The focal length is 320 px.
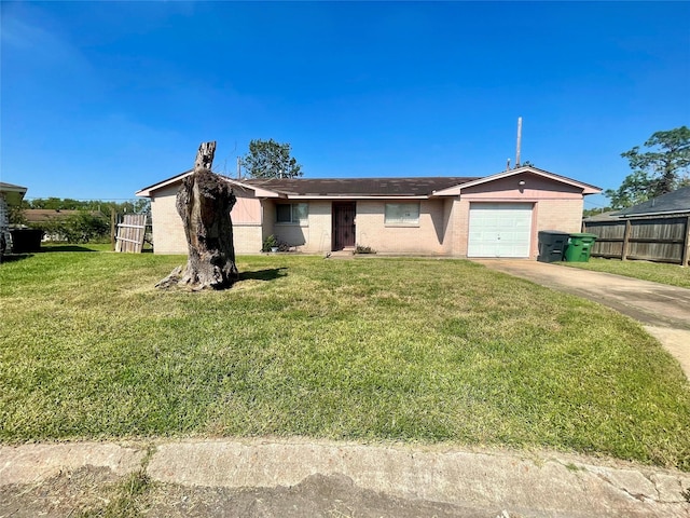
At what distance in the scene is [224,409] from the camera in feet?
8.31

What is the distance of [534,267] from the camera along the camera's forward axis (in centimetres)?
1061

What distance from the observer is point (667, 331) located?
169 inches

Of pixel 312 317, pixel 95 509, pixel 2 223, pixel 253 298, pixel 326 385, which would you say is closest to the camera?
pixel 95 509

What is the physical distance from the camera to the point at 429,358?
3355mm

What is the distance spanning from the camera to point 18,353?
3.33m

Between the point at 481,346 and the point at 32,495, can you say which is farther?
the point at 481,346

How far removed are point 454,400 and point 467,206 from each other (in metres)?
11.7

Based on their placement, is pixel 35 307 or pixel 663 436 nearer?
pixel 663 436

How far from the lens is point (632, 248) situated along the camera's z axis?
1288 cm

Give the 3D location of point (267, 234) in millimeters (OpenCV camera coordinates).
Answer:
(-3514, -1106, 14570)

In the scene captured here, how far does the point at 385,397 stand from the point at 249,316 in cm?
255

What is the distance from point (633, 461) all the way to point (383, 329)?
2512mm

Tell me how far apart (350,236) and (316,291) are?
9.71 meters

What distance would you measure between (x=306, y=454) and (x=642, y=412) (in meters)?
2.64

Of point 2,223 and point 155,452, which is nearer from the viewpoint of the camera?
point 155,452

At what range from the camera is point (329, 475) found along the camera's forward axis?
1986mm

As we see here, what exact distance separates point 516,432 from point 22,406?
3.80 m

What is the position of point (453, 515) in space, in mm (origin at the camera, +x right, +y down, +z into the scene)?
(594, 1403, 1752)

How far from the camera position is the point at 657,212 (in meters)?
16.6

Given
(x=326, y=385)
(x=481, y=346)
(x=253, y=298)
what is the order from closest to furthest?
1. (x=326, y=385)
2. (x=481, y=346)
3. (x=253, y=298)

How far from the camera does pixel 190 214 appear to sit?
20.1ft

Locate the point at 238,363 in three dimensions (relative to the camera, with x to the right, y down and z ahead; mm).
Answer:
(-1064, 1042, 3201)
